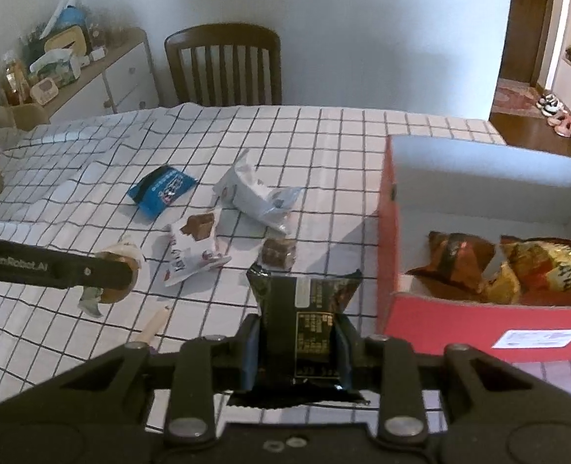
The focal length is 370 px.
The black packet at (305, 315) — depth in centimetres? Leave out the unit. -> 12.2
Can you tell how far the point at (177, 403) is from the camera in centimetres? Leave out the unit. -> 6.4
Verify: the point at (540, 452) has smaller depth from the camera than the point at (135, 82). -> Yes
Please tell me the depth of the point at (514, 297) as seen from the camera. Measure in centimetres. Leave out the unit. -> 31.9
